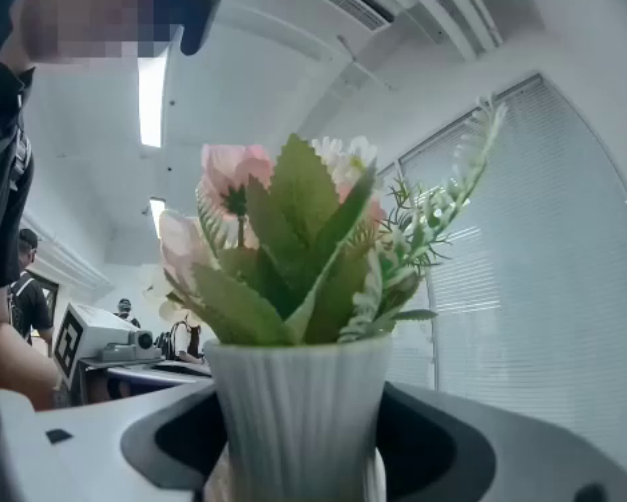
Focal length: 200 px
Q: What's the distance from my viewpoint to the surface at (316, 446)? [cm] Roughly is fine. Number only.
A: 6
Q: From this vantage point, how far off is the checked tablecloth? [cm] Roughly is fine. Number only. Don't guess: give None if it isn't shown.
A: None
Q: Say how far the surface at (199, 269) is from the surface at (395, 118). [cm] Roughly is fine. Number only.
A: 192
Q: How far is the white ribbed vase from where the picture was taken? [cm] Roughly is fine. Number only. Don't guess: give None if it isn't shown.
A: 6
